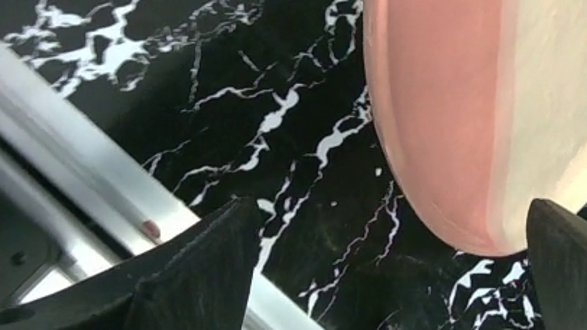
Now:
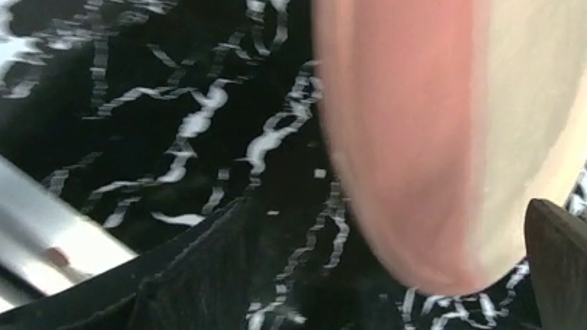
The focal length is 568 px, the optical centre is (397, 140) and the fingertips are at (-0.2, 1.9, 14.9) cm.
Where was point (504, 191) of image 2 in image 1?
[526, 191]
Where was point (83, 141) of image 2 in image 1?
[179, 130]
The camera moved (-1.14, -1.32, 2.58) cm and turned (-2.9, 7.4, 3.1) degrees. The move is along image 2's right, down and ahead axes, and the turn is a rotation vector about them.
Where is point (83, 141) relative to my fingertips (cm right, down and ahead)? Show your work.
In image 1: (179, 130)
Lens distortion: small
Without the rotation = (179, 130) rotated by (2.9, -7.4, -3.1) degrees = (88, 114)
Disparity in y = 114 - 141 = -27 px
Pixels from centre = 114 - 140 = -26 px
Depth = (focal length * move down - pixels from centre * move ahead) / disparity = (568 * (-1.32) - (-26) * 2.58) / (-27) = (-749.76 - (-67.08)) / (-27) = -682.68 / (-27) = 25.3 cm
Right of the camera ~ -14.2 cm
Down from the camera ~ 0.0 cm
From the fingertips = (right, down, depth) - fingertips = (-14.2, 0.0, 25.3) - (-0.2, 1.9, 14.9) = (-14.0, -1.9, 10.4) cm
If I closed now, would that point be between the fingertips? no
